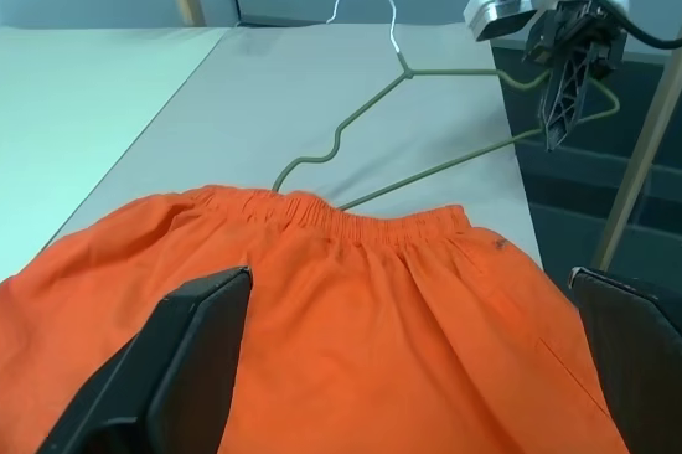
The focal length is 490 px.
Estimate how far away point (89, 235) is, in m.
0.351
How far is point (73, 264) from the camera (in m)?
0.340
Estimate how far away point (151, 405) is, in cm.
6.2
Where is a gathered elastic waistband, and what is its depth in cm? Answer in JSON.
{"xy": [300, 209], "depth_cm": 35.5}
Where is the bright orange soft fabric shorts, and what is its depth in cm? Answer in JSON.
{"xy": [417, 381], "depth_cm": 25.1}
